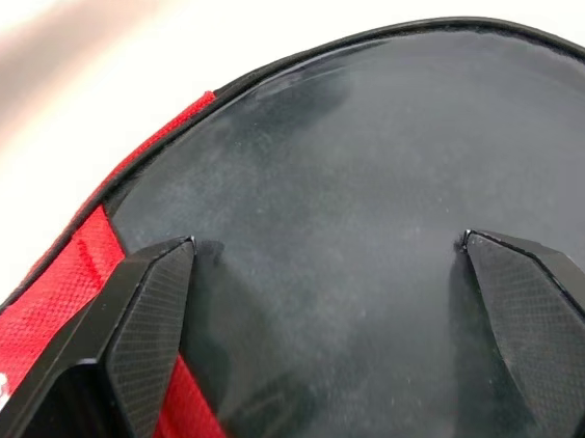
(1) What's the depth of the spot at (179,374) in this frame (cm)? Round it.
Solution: 9cm.
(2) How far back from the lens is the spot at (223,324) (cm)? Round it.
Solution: 10cm.
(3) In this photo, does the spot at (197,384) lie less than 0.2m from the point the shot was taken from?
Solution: Yes.
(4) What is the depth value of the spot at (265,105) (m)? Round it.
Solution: 0.13m.
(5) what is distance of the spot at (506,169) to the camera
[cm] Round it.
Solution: 12cm.
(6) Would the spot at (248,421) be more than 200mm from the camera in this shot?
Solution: No.
